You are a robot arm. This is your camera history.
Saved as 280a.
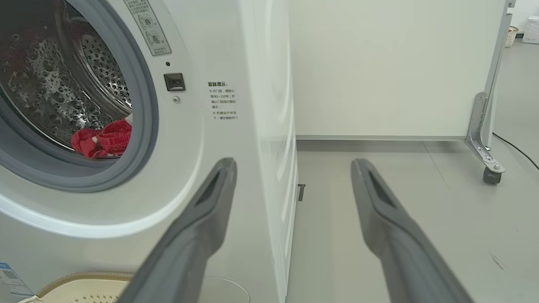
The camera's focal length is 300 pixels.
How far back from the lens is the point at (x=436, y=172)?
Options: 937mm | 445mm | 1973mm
937mm
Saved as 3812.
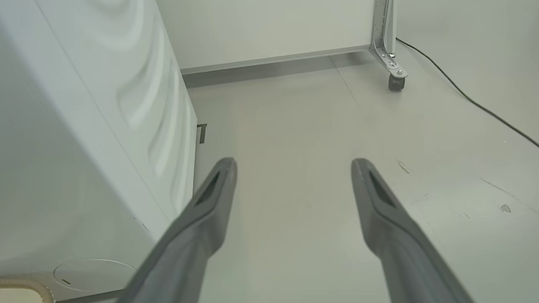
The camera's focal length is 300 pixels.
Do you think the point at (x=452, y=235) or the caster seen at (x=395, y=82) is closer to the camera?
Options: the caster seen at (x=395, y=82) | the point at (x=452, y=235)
the point at (x=452, y=235)
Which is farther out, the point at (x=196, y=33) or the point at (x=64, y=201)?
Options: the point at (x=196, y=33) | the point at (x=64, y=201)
the point at (x=196, y=33)
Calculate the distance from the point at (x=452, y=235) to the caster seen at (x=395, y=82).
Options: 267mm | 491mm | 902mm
491mm
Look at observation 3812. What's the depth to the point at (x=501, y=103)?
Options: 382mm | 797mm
797mm
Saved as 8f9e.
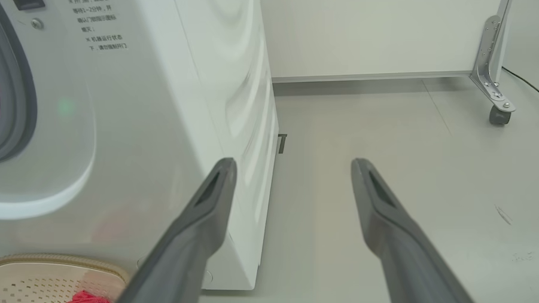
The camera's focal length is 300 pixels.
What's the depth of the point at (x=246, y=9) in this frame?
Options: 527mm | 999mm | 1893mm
527mm
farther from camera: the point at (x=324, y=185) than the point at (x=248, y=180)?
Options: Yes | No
Yes
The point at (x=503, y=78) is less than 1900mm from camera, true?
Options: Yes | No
Yes
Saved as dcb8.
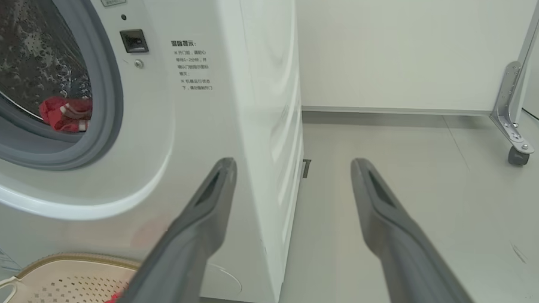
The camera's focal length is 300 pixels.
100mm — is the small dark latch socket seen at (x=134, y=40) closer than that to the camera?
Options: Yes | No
No
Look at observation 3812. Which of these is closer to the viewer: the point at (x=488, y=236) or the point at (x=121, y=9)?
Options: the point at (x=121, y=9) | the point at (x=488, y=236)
the point at (x=121, y=9)
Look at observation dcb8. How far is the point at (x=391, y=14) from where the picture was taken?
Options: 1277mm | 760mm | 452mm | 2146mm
760mm
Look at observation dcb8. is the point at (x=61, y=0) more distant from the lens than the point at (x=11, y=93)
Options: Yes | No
No
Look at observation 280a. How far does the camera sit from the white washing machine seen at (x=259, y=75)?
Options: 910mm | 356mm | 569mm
356mm
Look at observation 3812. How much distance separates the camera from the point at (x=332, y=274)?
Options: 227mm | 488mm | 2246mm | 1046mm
488mm
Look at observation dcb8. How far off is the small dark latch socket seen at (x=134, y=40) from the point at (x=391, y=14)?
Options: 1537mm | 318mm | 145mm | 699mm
699mm
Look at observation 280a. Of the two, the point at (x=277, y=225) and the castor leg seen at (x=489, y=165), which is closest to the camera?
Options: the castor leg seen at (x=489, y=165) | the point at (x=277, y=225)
the point at (x=277, y=225)
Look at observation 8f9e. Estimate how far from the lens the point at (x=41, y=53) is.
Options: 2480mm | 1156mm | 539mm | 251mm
251mm
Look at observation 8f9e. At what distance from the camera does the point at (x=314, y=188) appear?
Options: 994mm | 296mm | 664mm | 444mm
664mm
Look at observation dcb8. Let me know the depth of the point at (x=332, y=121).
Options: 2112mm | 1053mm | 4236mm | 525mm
1053mm
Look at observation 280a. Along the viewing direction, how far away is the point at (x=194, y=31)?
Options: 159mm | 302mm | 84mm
302mm
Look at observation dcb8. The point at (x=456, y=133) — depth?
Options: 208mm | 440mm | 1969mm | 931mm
931mm
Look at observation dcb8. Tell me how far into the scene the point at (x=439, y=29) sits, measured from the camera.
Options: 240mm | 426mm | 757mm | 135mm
757mm
